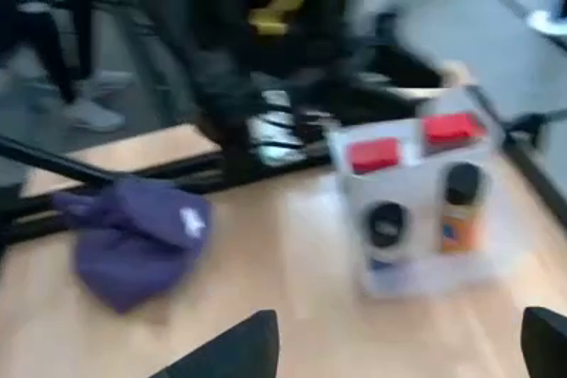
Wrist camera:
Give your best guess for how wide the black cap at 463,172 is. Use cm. Something like 3.7 centimeters.
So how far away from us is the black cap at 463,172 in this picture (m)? 0.495 meters or so.
